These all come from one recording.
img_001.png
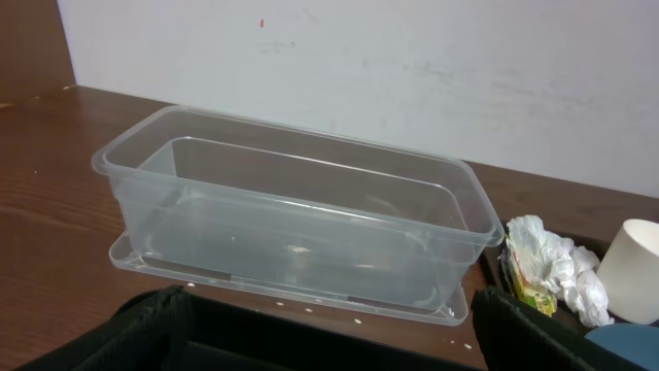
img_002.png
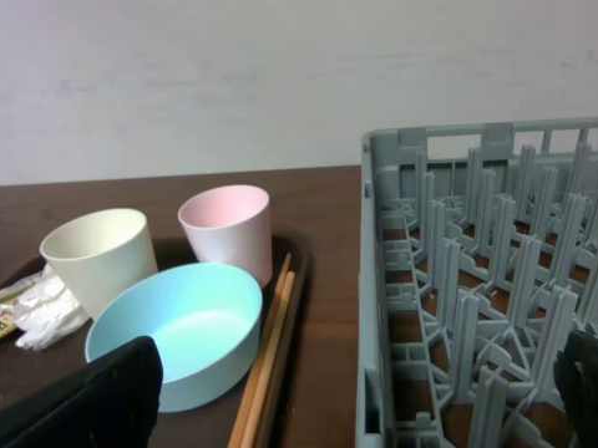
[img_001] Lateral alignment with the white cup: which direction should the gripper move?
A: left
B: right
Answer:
B: right
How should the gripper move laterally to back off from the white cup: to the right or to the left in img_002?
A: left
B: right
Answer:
B: right
